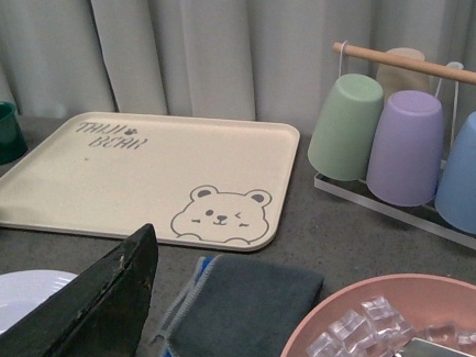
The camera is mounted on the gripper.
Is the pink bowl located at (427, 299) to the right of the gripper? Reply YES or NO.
YES
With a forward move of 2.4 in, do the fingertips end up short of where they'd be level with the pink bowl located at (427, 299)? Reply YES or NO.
YES
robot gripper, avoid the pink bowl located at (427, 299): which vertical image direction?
up
